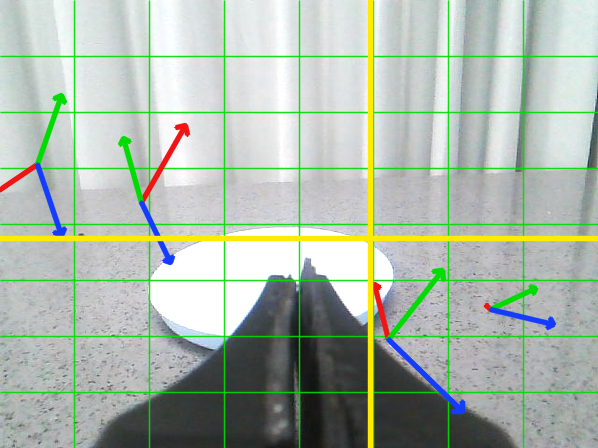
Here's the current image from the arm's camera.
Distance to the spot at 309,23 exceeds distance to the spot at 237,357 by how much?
59.3cm

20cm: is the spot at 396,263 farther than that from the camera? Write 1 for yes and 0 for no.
1

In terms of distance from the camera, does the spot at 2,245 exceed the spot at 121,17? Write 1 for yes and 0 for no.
0

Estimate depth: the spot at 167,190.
69.6cm

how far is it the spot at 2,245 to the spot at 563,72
78.3cm

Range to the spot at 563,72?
69.6cm

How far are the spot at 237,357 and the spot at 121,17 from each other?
70.6cm

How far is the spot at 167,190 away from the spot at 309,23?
32.4cm

